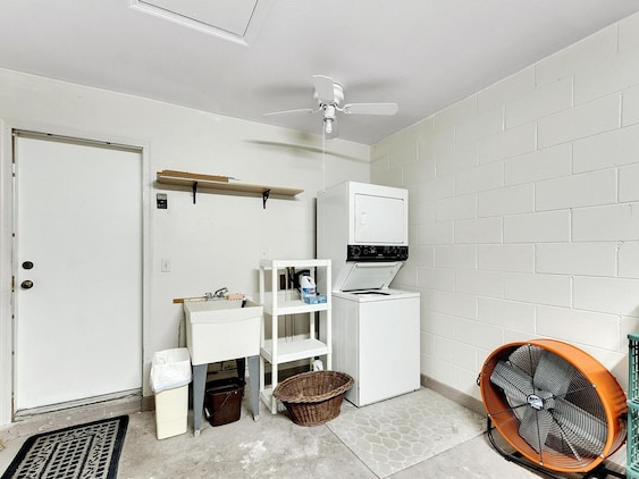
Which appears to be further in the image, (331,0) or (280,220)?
(280,220)

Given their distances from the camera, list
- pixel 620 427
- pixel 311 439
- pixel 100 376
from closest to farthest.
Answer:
pixel 620 427, pixel 311 439, pixel 100 376

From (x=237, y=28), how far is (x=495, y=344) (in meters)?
2.69

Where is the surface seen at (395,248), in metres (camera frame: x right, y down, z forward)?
(0.69, 0.08, 2.79)

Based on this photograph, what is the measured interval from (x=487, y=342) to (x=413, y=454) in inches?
38.9

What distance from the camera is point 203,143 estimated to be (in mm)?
2704

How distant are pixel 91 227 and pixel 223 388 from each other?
1.61 metres

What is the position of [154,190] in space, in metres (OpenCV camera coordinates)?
(-1.36, -0.41, 2.51)

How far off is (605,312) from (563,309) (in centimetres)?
20

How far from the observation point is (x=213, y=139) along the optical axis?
2746 millimetres

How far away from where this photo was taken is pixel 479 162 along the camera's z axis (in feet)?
7.90

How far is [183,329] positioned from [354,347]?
1437mm

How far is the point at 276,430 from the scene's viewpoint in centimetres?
211

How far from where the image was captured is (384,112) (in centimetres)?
215

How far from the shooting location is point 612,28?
1706 millimetres

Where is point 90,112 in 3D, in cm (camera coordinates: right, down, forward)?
(-174, -96, 230)

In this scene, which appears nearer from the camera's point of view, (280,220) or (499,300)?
(499,300)

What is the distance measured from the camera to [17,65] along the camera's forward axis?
2.03 metres

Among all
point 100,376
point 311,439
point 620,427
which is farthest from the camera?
point 100,376

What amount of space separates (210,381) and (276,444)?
83 cm

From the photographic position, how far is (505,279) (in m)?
2.21

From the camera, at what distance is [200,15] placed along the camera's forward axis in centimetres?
162

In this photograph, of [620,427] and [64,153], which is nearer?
[620,427]
